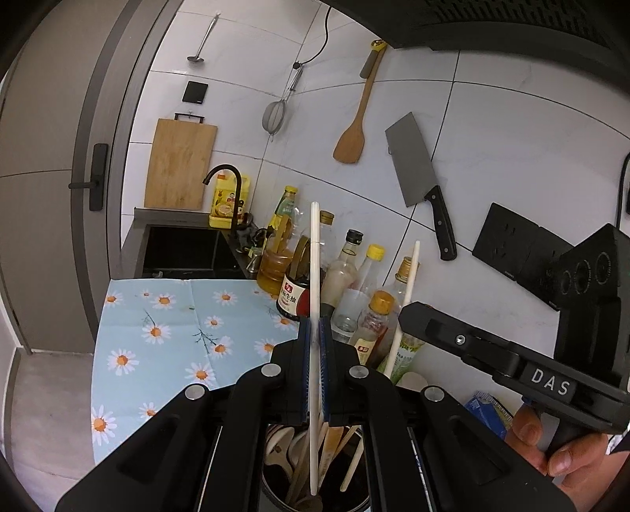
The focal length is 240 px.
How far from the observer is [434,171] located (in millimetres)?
369

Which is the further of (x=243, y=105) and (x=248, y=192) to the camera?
(x=248, y=192)

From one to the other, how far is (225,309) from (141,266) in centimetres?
28.8

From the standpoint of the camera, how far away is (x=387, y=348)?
1.301ft

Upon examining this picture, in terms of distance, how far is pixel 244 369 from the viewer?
389 mm

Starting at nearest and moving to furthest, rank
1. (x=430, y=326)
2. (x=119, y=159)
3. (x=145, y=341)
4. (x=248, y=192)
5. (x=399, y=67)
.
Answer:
(x=430, y=326) < (x=145, y=341) < (x=399, y=67) < (x=119, y=159) < (x=248, y=192)

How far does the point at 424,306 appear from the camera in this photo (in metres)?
0.130

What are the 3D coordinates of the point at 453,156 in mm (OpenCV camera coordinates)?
(234, -183, 341)

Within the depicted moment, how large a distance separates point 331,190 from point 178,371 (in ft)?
1.742

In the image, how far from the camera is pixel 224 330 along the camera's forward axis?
461mm

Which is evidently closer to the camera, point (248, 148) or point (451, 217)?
point (451, 217)

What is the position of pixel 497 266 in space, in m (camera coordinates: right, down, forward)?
(0.265, 0.004, 0.286)

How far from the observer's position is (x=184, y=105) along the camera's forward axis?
2.282 ft

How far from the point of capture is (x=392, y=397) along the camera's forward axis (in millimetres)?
66

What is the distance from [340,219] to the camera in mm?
579

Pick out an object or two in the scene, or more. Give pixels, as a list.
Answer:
- utensil holder [315, 500]
- white chopstick [314, 276]

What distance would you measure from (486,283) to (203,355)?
48.9 cm

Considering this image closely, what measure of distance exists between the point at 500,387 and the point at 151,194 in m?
1.183
